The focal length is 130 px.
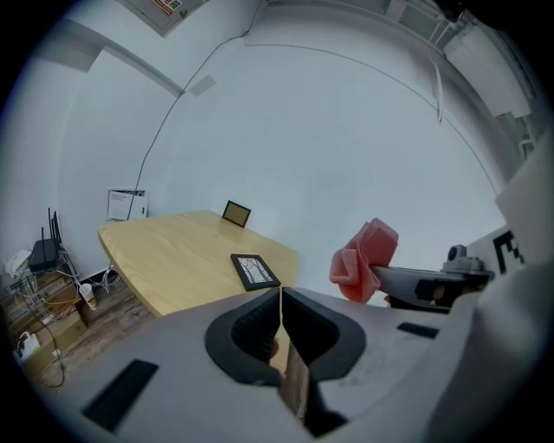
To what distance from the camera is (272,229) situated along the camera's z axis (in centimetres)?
71.9

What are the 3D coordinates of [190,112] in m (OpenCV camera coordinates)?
(-0.651, -0.817, 0.705)

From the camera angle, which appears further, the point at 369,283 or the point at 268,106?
the point at 268,106

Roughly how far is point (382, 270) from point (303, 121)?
79.9cm

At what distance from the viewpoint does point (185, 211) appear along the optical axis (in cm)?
79.9

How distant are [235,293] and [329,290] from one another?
63.4cm

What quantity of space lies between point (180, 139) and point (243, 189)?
672mm

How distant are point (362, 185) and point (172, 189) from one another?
1233 mm

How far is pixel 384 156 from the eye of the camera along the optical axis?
562 mm

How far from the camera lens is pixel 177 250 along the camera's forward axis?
1.061 feet

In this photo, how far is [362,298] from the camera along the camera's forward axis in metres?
0.111

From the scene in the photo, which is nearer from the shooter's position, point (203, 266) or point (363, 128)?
point (203, 266)

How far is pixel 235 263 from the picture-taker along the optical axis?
0.378m

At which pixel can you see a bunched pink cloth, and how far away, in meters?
(363, 259), 0.123 meters

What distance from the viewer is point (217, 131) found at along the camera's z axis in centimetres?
70.0

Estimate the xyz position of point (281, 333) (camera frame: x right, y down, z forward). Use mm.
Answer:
(9, 230, 219)

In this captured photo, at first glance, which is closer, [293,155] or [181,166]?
[293,155]

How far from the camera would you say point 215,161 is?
725 mm
